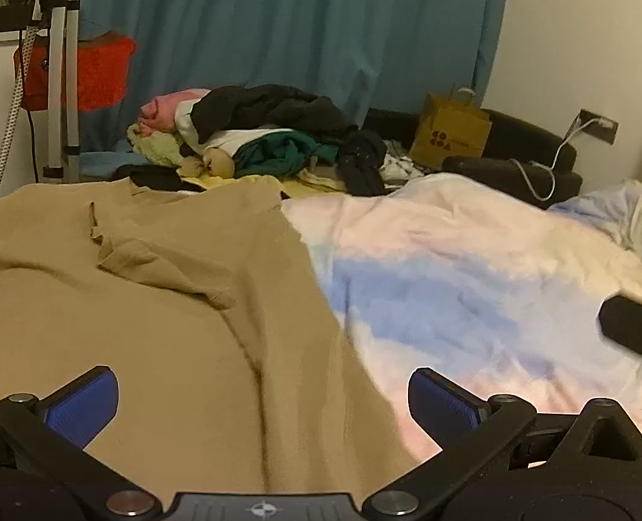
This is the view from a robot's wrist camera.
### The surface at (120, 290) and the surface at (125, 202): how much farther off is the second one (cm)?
14cm

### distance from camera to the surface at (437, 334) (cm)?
47cm

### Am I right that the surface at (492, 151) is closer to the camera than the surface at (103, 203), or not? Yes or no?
No

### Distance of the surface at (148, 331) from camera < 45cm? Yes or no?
Yes

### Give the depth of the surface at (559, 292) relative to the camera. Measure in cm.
58cm

